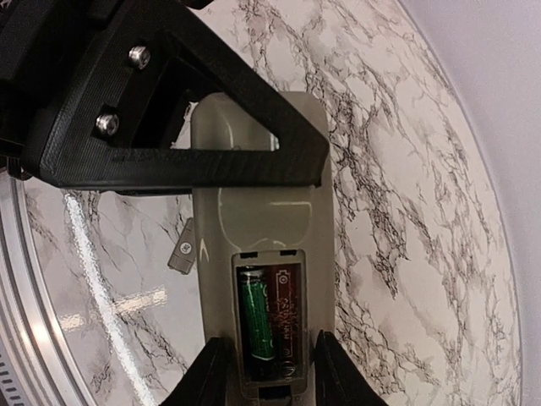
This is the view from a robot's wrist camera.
As shown by the wrist cam, the gripper reaches the dark green battery @ (250, 277) in aim by moving up.
Lining my fingers up with the dark green battery @ (250, 277) takes a sideways move of 0.7 centimetres left.
Ignoring sideways offset, the dark green battery @ (250, 277) is ahead of the fingertips along the approach axis by 1.2 centimetres.
